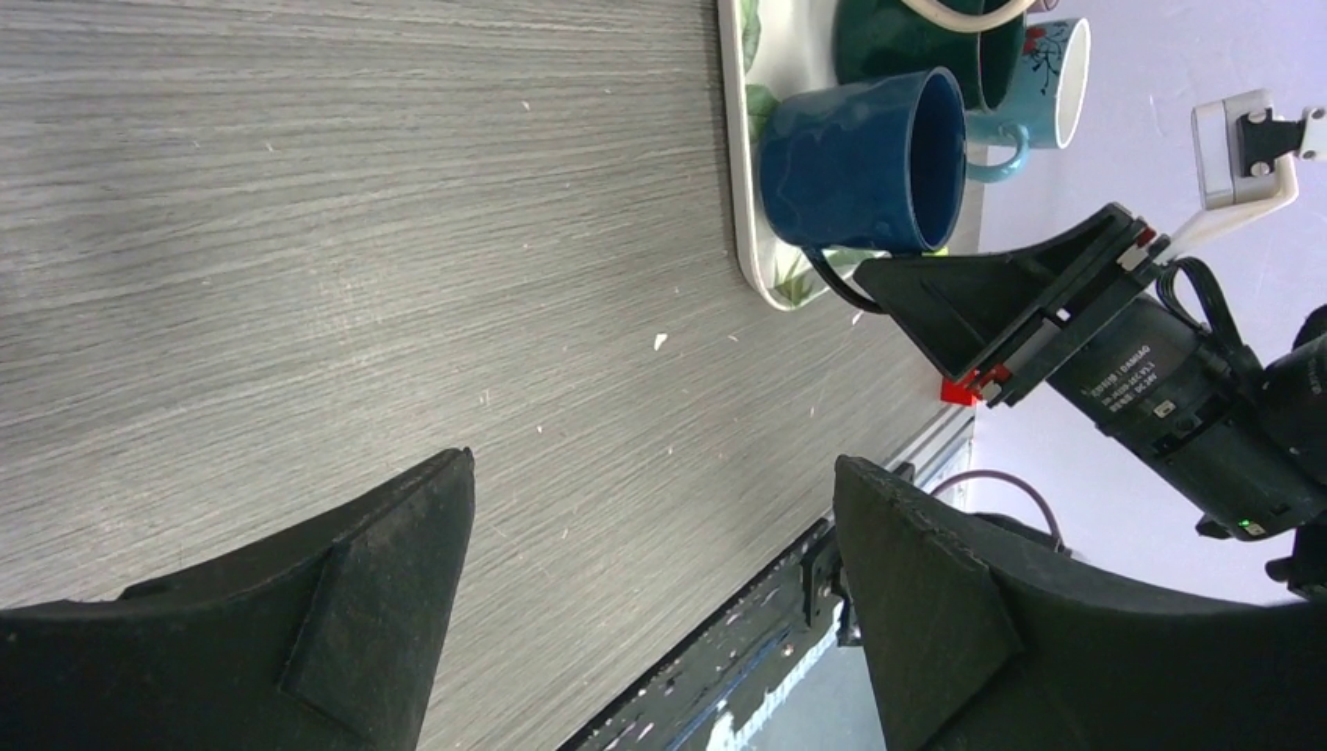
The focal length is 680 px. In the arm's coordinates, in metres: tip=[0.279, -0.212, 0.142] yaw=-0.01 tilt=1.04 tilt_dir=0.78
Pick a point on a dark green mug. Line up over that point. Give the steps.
Dark green mug: pixel (891, 43)
Going straight down, the gripper lands at: (370, 380)
Offset right in the image ≈ 0.292 m
Offset up in the image ≈ 0.153 m
Image right, in the arm's axes = (cos(yaw), sin(yaw)) = (cos(-0.01), sin(-0.01)) = (1.000, -0.010)
Image up, in the arm's axes = (-sin(yaw), cos(yaw)) = (0.010, 1.000)
Move = offset right × image right + offset up × image up = 0.292 × (1.000, -0.010) + 0.153 × (0.010, 1.000) = (0.294, 0.150) m
Goal = tip + move = (0.279, -0.212) + (0.294, 0.150) = (0.573, -0.062) m
Distance to move = √(0.294² + 0.150²) = 0.330 m
Lined up before moving (within 0.02 m)? 0.330 ≥ 0.02, so no
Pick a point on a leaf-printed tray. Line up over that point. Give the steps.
Leaf-printed tray: pixel (776, 32)
Going straight down, the gripper lands at: (370, 380)
Offset right in the image ≈ 0.229 m
Offset up in the image ≈ 0.152 m
Image right, in the arm's axes = (cos(yaw), sin(yaw)) = (cos(-0.01), sin(-0.01)) = (1.000, -0.010)
Image up, in the arm's axes = (-sin(yaw), cos(yaw)) = (0.010, 1.000)
Move = offset right × image right + offset up × image up = 0.229 × (1.000, -0.010) + 0.152 × (0.010, 1.000) = (0.231, 0.150) m
Goal = tip + move = (0.279, -0.212) + (0.231, 0.150) = (0.510, -0.062) m
Distance to move = √(0.231² + 0.150²) = 0.275 m
Lined up before moving (within 0.02 m)? 0.275 ≥ 0.02, so no
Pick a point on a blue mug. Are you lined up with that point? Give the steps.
Blue mug: pixel (859, 152)
Going straight down, the gripper lands at: (370, 380)
Offset right in the image ≈ 0.201 m
Offset up in the image ≈ 0.084 m
Image right, in the arm's axes = (cos(yaw), sin(yaw)) = (cos(-0.01), sin(-0.01)) = (1.000, -0.010)
Image up, in the arm's axes = (-sin(yaw), cos(yaw)) = (0.010, 1.000)
Move = offset right × image right + offset up × image up = 0.201 × (1.000, -0.010) + 0.084 × (0.010, 1.000) = (0.202, 0.082) m
Goal = tip + move = (0.279, -0.212) + (0.202, 0.082) = (0.481, -0.130) m
Distance to move = √(0.202² + 0.082²) = 0.218 m
Lined up (within 0.02 m)? 0.218 ≥ 0.02, so no
